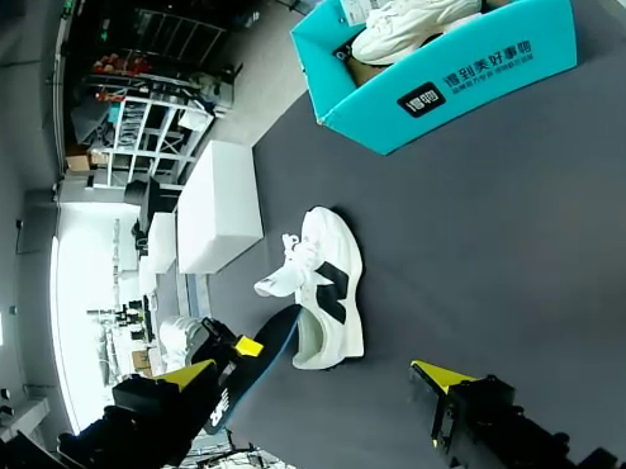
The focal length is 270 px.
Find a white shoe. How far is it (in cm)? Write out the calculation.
Position in the image: (322, 268)
Edge pixels: (290, 234), (352, 356)
Size in the image = sqrt((352 - 290)**2 + (356 - 234)**2) = 137 px
Real size ~ 24.5 cm
Depth = focal length * real size / size in the image = 270 * 24.5 / 137 = 48.3 cm
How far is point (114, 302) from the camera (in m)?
3.167
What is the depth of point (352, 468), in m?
0.469
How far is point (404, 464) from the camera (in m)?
0.377
